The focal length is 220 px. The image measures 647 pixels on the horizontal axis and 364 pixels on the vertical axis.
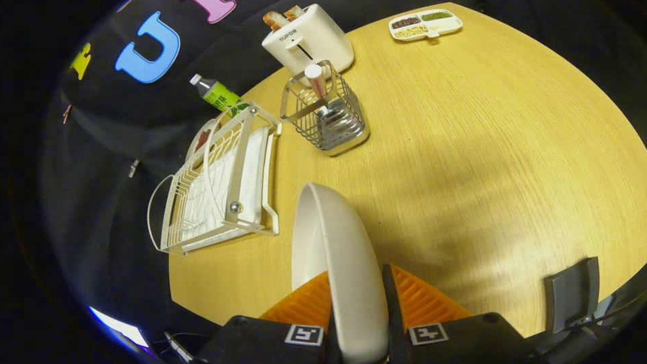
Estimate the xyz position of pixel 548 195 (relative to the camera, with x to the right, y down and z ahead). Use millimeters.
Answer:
(195, 14, 120)

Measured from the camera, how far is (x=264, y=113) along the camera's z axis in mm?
384

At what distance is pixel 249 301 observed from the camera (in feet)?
0.960

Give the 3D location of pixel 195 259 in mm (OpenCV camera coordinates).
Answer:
(-331, 213, 456)

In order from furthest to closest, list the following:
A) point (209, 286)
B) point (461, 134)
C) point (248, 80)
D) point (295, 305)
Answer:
point (248, 80) → point (209, 286) → point (461, 134) → point (295, 305)

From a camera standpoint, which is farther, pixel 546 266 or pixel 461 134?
pixel 461 134

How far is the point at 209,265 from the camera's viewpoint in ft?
1.317

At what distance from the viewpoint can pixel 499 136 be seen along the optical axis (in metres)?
0.171

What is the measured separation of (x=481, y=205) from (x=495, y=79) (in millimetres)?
199

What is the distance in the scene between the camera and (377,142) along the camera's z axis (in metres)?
0.263

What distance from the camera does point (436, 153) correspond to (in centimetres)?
21.0

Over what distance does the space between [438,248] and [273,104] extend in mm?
483

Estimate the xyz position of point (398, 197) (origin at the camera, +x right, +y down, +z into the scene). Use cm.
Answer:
(7.6, 1.8, 21.7)

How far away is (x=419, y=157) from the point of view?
0.725 feet

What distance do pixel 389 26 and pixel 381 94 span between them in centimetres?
26.8

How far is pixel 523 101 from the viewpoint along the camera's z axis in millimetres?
161

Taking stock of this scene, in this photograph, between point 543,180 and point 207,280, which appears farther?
point 207,280

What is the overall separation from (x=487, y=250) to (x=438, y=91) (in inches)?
9.05

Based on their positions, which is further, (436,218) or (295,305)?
(436,218)

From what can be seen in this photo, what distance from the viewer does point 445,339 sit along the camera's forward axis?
4.9 centimetres

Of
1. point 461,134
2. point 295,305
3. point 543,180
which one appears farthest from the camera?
point 461,134

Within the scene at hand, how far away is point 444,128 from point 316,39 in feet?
0.910

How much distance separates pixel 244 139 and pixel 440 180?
0.274 metres
